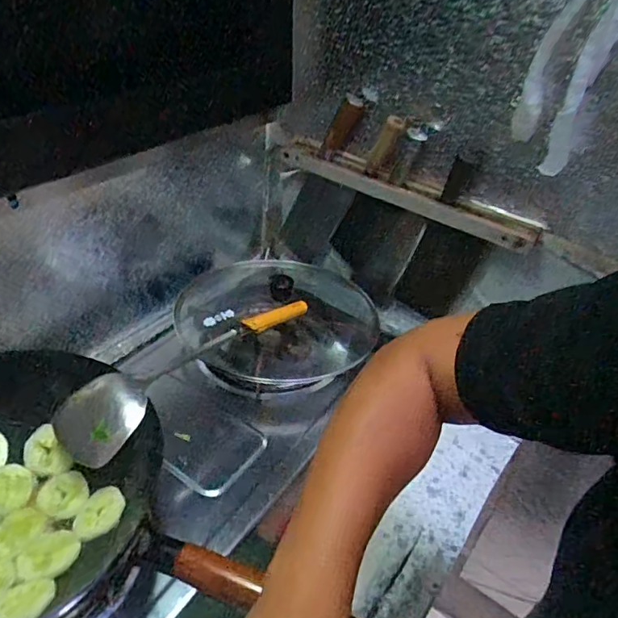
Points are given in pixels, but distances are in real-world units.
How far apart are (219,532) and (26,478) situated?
0.219 m

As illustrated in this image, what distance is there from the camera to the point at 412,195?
0.732 metres

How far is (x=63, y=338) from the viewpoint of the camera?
2.525 ft

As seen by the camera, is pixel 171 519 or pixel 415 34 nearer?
pixel 171 519

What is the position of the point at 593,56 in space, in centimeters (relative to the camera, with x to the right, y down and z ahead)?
(30.6, -27.2, 53.6)

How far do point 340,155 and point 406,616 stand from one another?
669 millimetres

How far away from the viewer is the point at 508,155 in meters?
0.658

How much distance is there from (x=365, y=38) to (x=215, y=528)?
673 mm

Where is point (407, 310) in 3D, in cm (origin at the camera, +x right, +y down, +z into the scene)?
(17.7, 0.2, 89.6)

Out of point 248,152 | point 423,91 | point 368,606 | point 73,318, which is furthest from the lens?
point 248,152

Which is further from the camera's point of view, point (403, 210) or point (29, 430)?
point (403, 210)

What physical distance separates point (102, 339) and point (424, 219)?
542 millimetres

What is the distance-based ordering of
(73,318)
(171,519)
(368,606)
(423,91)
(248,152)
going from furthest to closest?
(248,152) → (73,318) → (423,91) → (368,606) → (171,519)

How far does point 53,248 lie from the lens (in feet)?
2.277

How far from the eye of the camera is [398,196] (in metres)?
0.738

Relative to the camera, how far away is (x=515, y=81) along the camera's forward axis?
616 millimetres

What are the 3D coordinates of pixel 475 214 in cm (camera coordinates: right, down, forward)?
(23.5, -13.4, 70.5)

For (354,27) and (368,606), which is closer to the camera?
(368,606)

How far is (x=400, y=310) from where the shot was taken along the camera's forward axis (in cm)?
90.1

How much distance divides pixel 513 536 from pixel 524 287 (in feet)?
1.874

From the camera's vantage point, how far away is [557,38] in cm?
55.8

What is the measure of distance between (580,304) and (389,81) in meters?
0.521

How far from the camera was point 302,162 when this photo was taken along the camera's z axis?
2.697 feet
